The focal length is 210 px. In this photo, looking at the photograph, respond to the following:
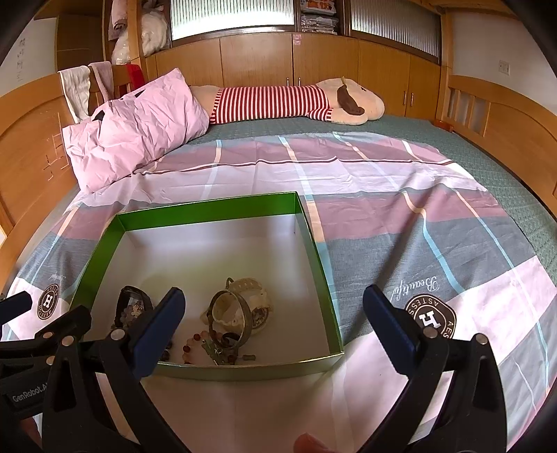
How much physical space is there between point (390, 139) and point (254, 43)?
2.879 feet

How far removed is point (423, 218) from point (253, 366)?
0.354 m

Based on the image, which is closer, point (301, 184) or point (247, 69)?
point (301, 184)

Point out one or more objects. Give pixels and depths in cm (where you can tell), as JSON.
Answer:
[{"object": "metal bangle", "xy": [228, 320]}, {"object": "cream watch", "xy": [252, 307], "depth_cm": 19.3}, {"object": "red-striped shirt", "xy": [278, 101], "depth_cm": 85.4}]

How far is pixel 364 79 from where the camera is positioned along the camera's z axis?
0.978 m

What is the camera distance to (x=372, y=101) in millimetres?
828

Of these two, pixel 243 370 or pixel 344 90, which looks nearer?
pixel 243 370

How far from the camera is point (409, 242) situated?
11.06 inches

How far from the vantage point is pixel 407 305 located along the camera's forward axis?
21.8 cm

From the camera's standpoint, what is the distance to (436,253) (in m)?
0.273

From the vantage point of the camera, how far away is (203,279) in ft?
0.873

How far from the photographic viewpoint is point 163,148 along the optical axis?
60.8 cm

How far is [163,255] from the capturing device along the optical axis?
298mm

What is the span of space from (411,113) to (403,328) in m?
1.587

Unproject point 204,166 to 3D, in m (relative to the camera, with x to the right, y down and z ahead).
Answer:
(-0.186, -0.159, 0.528)

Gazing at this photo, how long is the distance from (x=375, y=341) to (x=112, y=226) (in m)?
0.377

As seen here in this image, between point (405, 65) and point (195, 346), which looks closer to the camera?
point (195, 346)

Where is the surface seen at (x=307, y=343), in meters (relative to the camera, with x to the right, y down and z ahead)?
(0.034, 0.121, 0.199)
